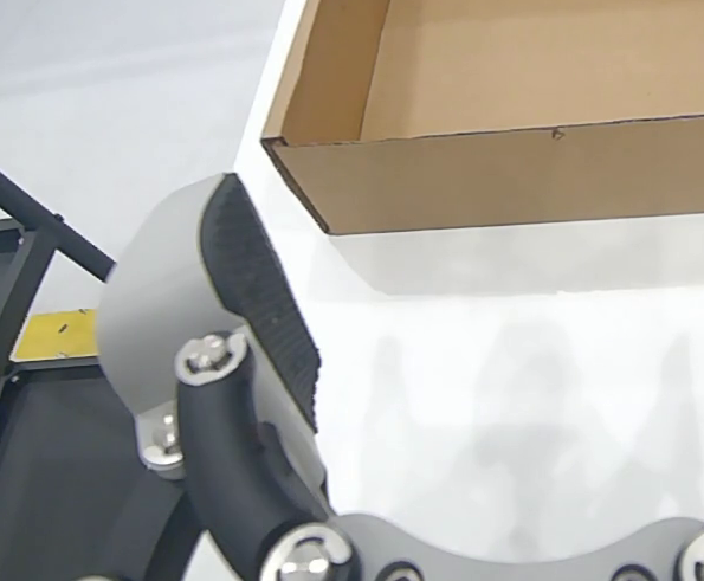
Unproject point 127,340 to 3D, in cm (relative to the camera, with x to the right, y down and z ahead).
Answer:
(-3.7, 0.8, 10.7)

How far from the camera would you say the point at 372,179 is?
227 millimetres

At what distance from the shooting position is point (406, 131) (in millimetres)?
286

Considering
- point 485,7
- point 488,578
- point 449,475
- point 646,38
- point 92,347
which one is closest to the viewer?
point 488,578

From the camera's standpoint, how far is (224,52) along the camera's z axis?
1.333m

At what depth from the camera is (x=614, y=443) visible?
0.649ft

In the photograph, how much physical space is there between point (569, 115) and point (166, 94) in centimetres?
121.9

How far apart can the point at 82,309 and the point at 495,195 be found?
88.2cm

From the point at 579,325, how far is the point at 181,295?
165mm

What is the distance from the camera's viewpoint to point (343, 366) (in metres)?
0.244

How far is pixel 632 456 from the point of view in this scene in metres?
0.194

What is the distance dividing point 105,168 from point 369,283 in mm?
1132

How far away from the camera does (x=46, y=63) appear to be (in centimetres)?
148.2

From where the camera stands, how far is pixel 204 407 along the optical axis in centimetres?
8.9

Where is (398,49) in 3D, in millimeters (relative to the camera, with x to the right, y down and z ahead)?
(24, -139, 316)

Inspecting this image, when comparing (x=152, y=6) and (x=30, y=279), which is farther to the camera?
(x=152, y=6)

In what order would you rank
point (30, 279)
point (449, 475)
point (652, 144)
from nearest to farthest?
point (652, 144)
point (449, 475)
point (30, 279)

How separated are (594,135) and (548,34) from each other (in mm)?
141

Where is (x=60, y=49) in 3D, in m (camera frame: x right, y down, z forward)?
(-0.728, -0.602, 1.499)

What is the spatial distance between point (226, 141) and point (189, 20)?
0.471 m

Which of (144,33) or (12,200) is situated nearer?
(12,200)

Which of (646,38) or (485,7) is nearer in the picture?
(646,38)

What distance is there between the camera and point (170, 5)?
4.871 feet
